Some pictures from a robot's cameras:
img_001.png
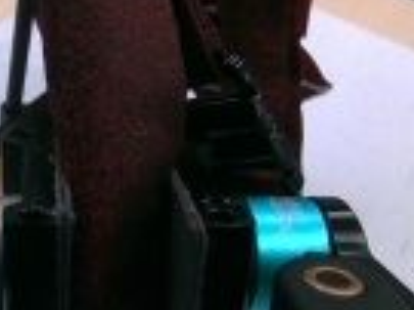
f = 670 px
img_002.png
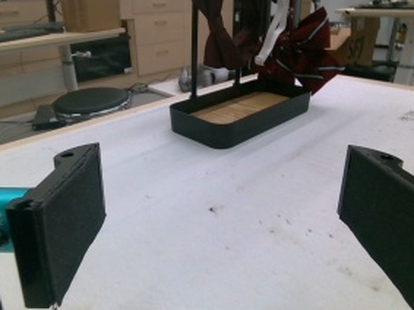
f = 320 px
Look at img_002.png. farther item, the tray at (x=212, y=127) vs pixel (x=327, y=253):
tray at (x=212, y=127)
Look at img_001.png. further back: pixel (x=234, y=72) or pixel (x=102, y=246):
pixel (x=234, y=72)
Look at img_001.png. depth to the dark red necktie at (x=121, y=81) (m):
0.085
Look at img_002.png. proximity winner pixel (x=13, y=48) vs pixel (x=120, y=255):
pixel (x=120, y=255)
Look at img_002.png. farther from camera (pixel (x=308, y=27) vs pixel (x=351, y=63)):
pixel (x=351, y=63)
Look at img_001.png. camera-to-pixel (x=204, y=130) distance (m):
0.100
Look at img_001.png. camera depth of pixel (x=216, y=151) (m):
0.100
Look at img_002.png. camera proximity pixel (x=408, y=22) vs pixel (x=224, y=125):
pixel (x=224, y=125)
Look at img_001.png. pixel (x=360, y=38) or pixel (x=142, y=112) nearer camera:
pixel (x=142, y=112)
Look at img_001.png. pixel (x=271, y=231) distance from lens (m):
0.083
